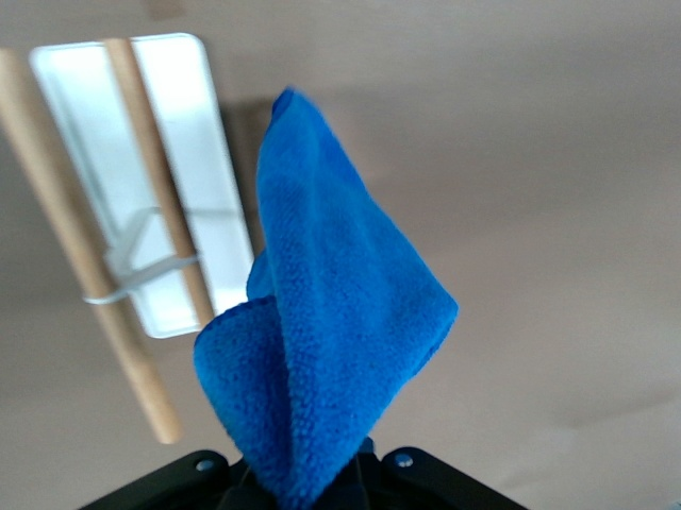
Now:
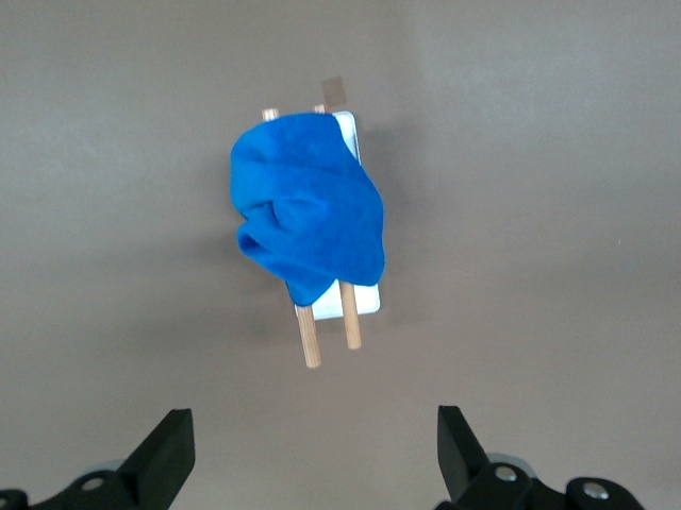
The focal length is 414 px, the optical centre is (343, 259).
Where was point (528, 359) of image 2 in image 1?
hidden
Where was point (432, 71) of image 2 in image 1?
out of view
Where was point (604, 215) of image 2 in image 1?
[532, 183]
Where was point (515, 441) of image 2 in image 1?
[421, 420]
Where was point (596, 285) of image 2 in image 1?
[514, 261]
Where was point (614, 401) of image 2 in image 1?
[518, 370]
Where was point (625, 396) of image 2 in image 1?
[528, 365]
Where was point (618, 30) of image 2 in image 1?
out of view
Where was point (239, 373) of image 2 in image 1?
[79, 406]
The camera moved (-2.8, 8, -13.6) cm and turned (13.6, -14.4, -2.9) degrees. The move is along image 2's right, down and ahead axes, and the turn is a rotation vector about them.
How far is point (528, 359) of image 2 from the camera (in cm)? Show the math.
Match in image 1: hidden, so can't triangulate
Depth ≈ 53.3 cm
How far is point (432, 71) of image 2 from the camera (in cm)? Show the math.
Match in image 1: out of view, so can't triangulate
Depth ≈ 45.5 cm
